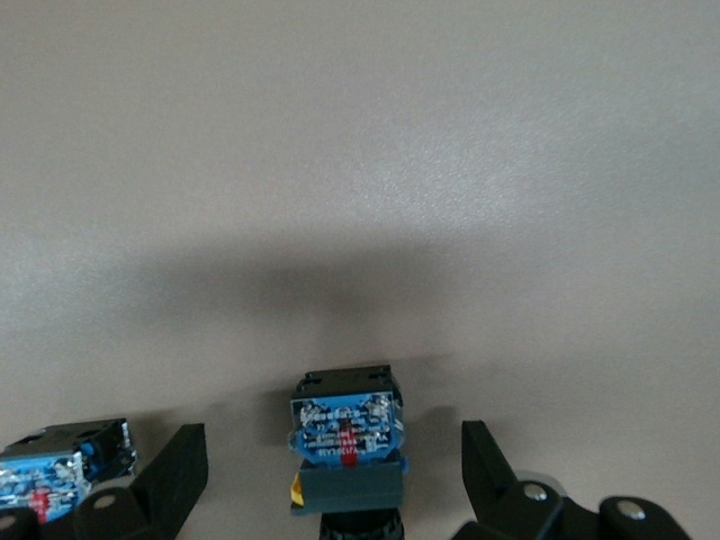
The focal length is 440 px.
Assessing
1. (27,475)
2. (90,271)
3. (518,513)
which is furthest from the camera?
(90,271)

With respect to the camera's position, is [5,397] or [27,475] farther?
[5,397]

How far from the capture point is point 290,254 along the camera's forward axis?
0.163 metres

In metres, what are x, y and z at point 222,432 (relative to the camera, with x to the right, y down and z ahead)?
(-0.055, 0.063, 0.170)

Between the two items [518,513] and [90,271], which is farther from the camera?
[90,271]

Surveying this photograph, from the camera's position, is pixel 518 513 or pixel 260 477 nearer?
pixel 518 513

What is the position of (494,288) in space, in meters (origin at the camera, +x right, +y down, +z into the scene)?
(0.049, 0.006, 0.161)

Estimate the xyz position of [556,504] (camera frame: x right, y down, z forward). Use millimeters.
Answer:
(45, 54, 99)

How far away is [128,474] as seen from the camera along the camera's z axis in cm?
16.9

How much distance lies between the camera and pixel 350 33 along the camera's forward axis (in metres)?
0.155

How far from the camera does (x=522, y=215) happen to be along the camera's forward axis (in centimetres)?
15.9

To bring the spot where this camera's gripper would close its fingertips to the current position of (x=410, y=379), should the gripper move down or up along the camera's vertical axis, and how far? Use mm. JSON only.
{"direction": "up", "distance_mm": 19}

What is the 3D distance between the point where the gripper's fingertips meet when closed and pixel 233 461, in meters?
0.044

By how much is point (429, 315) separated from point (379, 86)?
0.281ft

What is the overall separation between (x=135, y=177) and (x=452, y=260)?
0.123m

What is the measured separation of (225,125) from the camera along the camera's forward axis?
160 mm

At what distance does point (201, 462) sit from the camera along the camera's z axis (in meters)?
0.147

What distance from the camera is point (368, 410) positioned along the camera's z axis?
0.143m

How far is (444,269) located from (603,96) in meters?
0.083

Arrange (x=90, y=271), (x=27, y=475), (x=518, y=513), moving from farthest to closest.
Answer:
(x=90, y=271) → (x=27, y=475) → (x=518, y=513)

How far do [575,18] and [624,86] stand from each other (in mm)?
30

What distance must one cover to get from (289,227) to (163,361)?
7.2 centimetres

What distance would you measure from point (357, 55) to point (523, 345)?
4.83 inches

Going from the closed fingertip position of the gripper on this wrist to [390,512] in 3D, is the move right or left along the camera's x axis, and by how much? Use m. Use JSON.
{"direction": "right", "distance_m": 0.021}

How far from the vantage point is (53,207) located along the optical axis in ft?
0.541

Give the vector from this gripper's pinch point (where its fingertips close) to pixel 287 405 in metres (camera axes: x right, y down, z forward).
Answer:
(-0.018, -0.008, 0.005)

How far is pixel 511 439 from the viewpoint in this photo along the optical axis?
166mm
